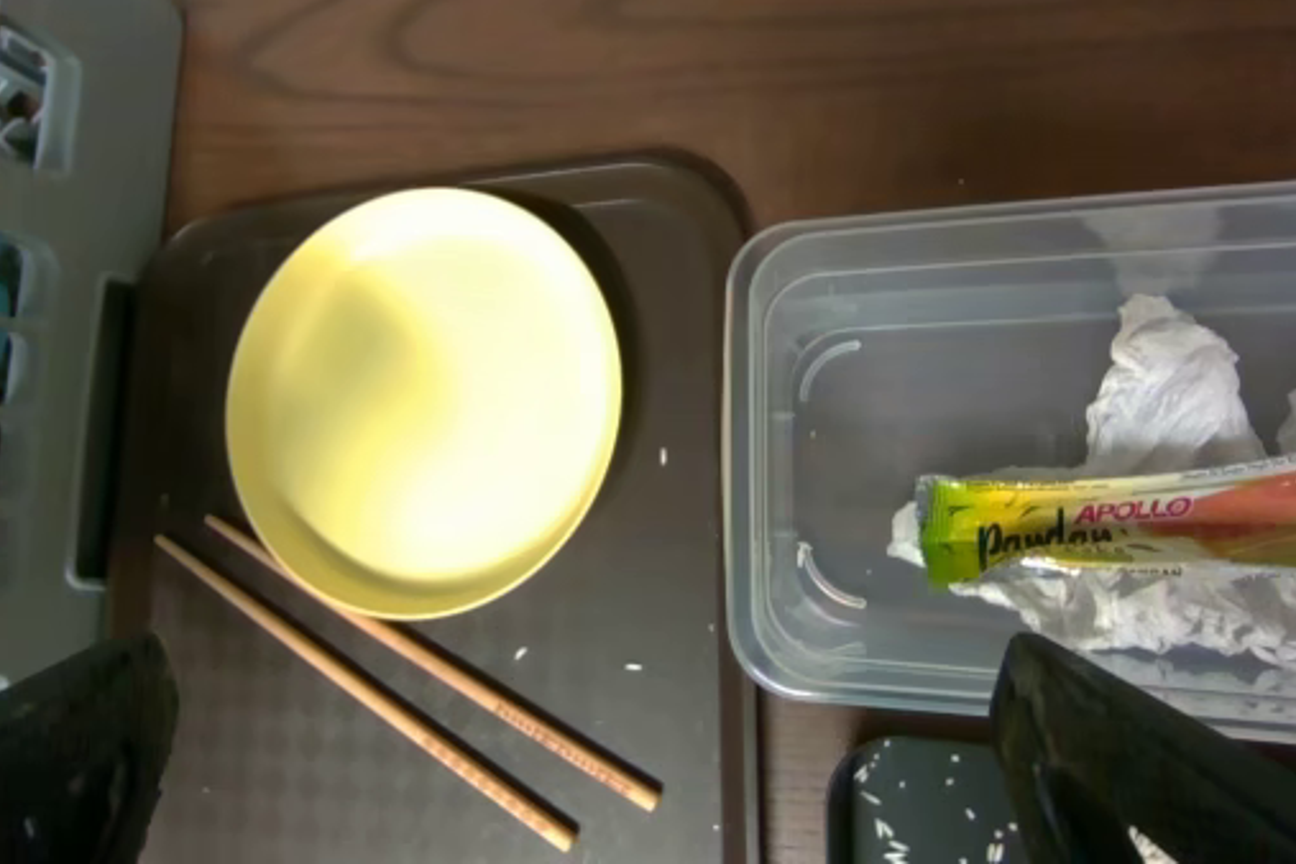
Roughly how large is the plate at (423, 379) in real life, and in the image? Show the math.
Physical size ≈ 18.7 cm
Opposite edges: (423, 190), (423, 617)
Size in pixels = 617 − 190 = 427 px
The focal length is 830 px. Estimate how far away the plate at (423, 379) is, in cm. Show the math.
Distance = focal length × physical size ÷ size in pixels = 830 × 18.7 ÷ 427 = 36.3 cm
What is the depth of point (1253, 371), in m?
0.280
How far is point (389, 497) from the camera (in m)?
0.371
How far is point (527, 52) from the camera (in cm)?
39.1
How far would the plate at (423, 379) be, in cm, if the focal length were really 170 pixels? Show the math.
Distance = focal length × physical size ÷ size in pixels = 170 × 18.7 ÷ 427 = 7.4 cm
